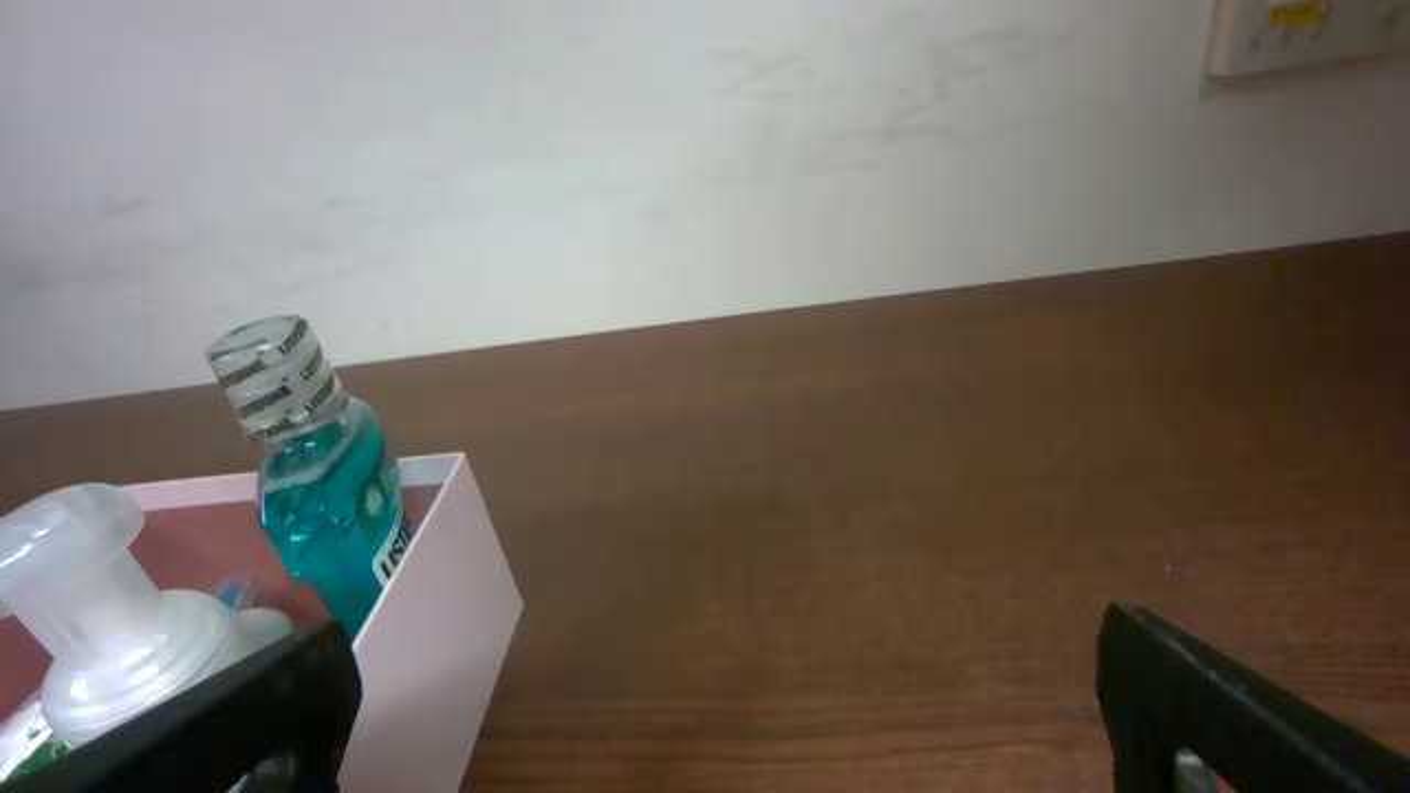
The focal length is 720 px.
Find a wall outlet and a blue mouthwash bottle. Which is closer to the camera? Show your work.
Wall outlet: at (1274, 34), depth ~ 48.8 cm
Blue mouthwash bottle: at (335, 525), depth ~ 23.0 cm
Comparison: 23.0 < 48.8
Closer: blue mouthwash bottle
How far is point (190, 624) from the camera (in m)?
0.18
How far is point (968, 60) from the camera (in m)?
0.52
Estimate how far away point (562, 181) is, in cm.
57.8
